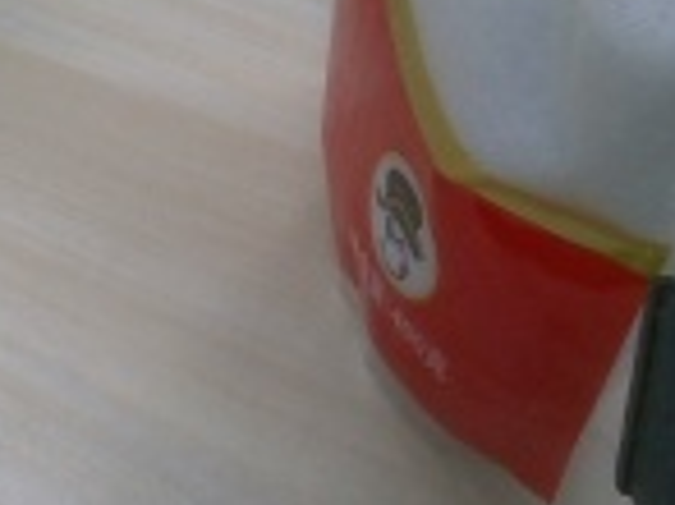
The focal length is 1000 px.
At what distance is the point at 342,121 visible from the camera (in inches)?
6.76

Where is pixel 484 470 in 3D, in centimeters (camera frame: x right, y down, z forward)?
(2.3, 3.5, 16.8)

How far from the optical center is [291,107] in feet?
0.752

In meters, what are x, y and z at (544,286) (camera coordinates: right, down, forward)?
(0.025, 0.004, 0.131)

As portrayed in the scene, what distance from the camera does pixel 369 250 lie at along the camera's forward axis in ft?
0.545

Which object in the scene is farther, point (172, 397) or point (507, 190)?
point (172, 397)

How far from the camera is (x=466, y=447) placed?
6.73 inches

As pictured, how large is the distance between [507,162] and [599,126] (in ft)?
0.049

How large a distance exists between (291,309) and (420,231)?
0.049m

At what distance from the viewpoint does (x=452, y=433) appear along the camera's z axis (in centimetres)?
16.2

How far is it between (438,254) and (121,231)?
0.080m

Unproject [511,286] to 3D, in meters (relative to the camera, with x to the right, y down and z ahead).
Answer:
(0.022, 0.004, 0.135)

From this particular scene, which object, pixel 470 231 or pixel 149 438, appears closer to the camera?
pixel 470 231

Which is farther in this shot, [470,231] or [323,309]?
[323,309]

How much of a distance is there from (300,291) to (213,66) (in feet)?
0.240

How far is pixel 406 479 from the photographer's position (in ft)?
0.545

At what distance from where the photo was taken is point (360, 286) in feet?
0.571

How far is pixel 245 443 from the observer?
169 millimetres

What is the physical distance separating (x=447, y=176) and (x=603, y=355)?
0.030m

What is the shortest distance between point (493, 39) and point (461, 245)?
28 mm

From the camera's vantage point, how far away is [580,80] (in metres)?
0.115
